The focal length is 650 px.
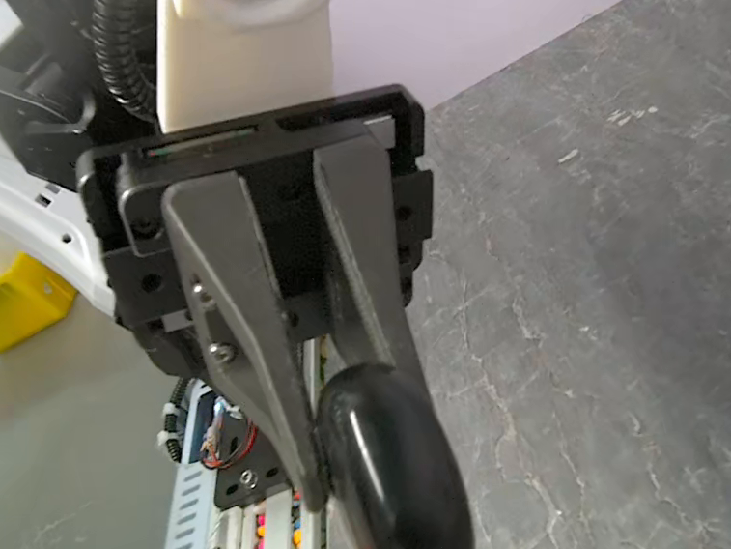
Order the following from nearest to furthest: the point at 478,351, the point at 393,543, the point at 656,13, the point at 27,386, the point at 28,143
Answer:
the point at 393,543, the point at 28,143, the point at 478,351, the point at 656,13, the point at 27,386

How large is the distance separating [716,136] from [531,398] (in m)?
0.219

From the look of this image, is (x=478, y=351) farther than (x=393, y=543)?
Yes

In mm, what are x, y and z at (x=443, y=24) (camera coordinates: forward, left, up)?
(651, -81, 234)

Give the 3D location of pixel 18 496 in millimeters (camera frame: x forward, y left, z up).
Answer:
(619, 320, -193)

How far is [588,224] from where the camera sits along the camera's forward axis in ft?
1.491

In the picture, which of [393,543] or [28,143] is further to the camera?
[28,143]

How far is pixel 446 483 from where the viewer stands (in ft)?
0.379

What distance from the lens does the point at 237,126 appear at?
18.8 cm

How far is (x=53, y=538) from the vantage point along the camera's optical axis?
556 mm

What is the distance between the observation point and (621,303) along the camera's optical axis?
40.0 cm

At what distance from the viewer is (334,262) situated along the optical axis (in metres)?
0.177

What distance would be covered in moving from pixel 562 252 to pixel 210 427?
0.301 m

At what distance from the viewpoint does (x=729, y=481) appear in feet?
1.006

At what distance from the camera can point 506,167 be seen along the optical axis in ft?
1.773

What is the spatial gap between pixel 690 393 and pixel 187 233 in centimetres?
29.3

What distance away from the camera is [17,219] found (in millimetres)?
418

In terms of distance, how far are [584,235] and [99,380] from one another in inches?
19.30

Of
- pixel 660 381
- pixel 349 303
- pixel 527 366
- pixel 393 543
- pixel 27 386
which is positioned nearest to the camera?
pixel 393 543

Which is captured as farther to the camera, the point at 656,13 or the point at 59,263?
the point at 656,13

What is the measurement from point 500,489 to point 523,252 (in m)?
0.169

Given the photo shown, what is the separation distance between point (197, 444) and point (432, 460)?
446mm

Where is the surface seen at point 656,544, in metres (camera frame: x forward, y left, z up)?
(0.307, -0.141, -0.122)
